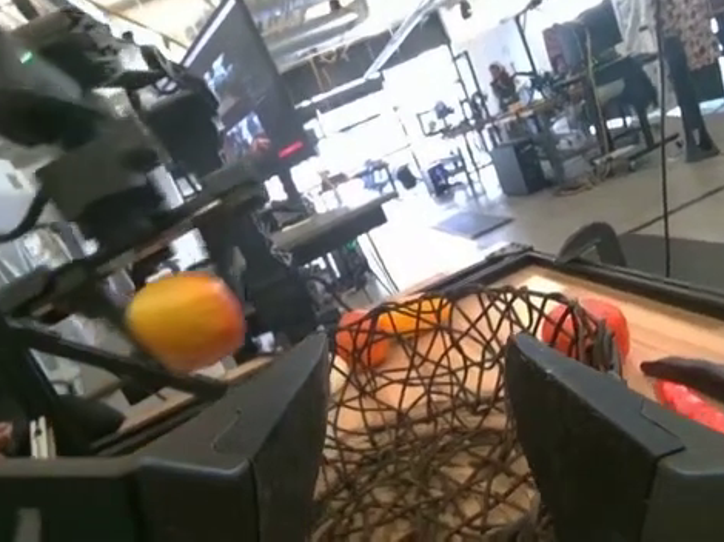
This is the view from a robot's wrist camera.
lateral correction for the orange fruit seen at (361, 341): left
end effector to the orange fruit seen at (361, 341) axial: 318 mm
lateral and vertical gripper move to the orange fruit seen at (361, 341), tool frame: left by 27 mm, then down by 172 mm
